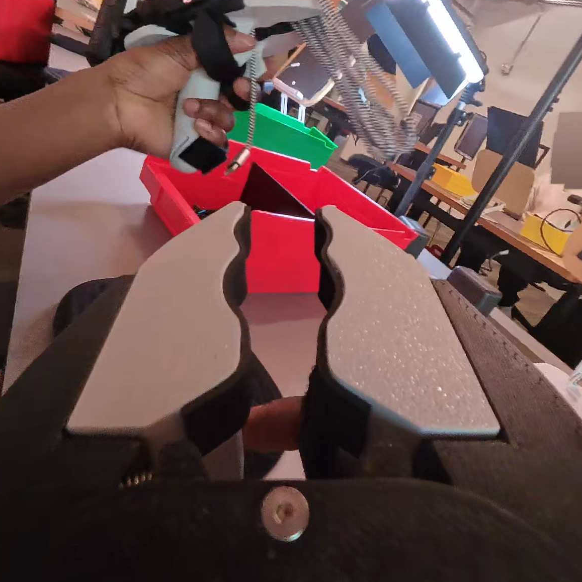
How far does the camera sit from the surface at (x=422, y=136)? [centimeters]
337.0 cm.
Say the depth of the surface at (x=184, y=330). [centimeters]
8.2 cm.
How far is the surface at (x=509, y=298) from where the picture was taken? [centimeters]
254.9 cm.
